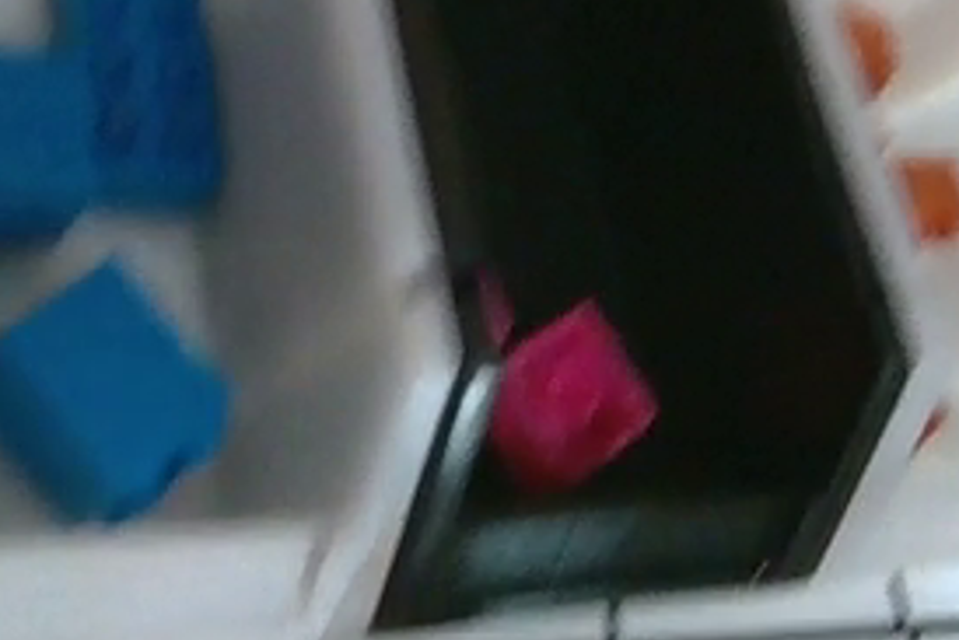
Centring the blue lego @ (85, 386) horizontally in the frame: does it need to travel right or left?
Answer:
right
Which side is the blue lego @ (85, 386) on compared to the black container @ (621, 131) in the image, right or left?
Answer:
left
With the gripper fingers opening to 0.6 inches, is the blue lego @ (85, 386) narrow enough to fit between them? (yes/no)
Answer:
no
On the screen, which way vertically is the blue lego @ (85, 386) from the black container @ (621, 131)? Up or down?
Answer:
down
